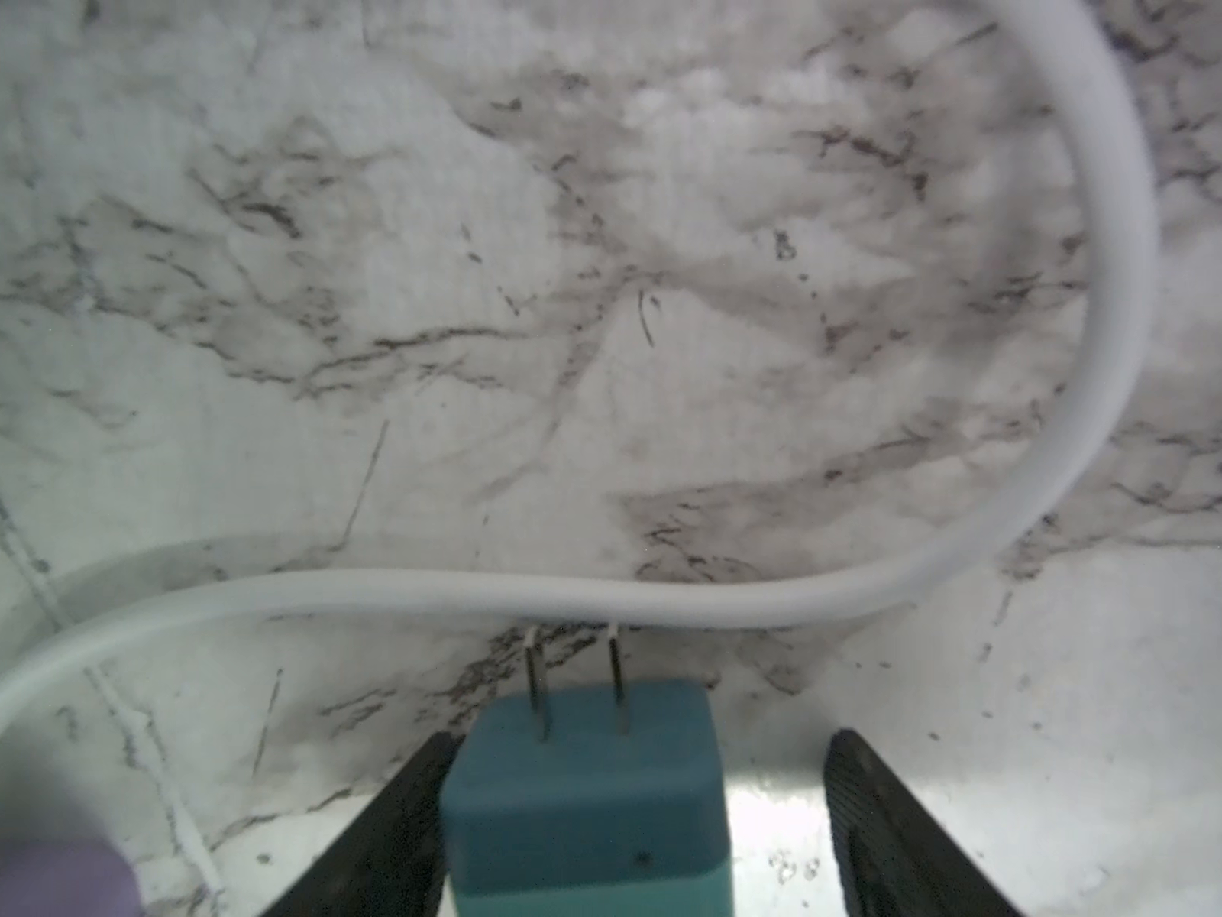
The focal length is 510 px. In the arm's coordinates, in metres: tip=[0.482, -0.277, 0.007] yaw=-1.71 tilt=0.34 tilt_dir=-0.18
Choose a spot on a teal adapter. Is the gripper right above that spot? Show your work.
Teal adapter: pixel (585, 802)
Where the gripper would land: (632, 757)
Offset right in the picture ≈ -0.006 m
Offset up in the picture ≈ 0.014 m (as if seen from straight overhead; perspective puts the point's pixel below the landing spot)
Picture right, in the arm's axes = (cos(yaw), sin(yaw)) = (cos(-1.71), sin(-1.71)) = (-0.139, -0.990)
Picture up, in the arm's axes = (-sin(yaw), cos(yaw)) = (0.990, -0.139)
Move = offset right × picture right + offset up × picture up = -0.006 × (-0.139, -0.990) + 0.014 × (0.990, -0.139) = (0.015, 0.004) m
New position = tip + move = (0.482, -0.277) + (0.015, 0.004) = (0.497, -0.273) m
Distance to move = √(0.015² + 0.004²) = 0.016 m
Lined up (within 0.02 m)? 0.016 < 0.02, so yes
